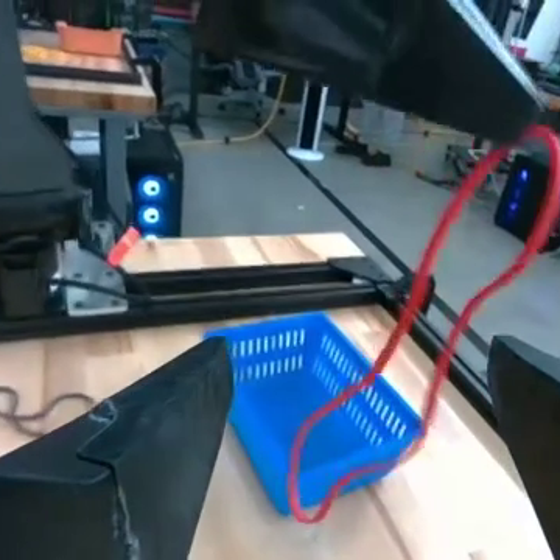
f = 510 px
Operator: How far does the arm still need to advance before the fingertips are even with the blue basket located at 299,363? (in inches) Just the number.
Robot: 12.1
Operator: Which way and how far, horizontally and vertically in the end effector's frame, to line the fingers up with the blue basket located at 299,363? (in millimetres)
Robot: 32 left; 180 down
